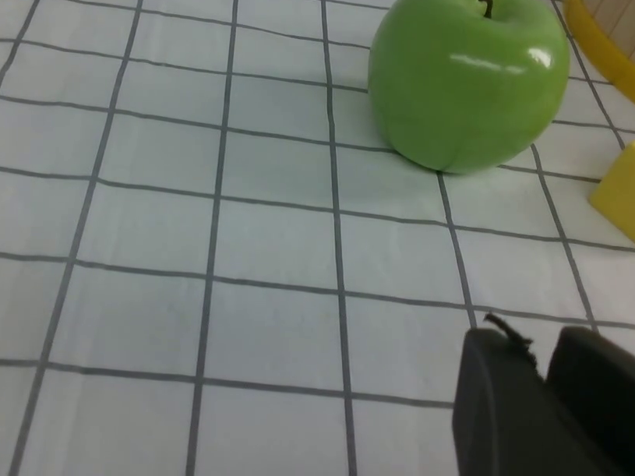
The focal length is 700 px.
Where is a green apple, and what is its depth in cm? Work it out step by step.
Position in the image: (470, 54)
Opposite edges: (374, 38), (555, 113)
Size in the image = √((555 − 374)² + (113 − 38)²) = 196 px
Actual size ≈ 7.7 cm
Depth = focal length × actual size / size in the image = 700 × 7.7 / 196 = 27.5 cm
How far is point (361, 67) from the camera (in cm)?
35.4
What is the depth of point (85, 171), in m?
0.276
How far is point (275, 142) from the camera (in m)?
0.306
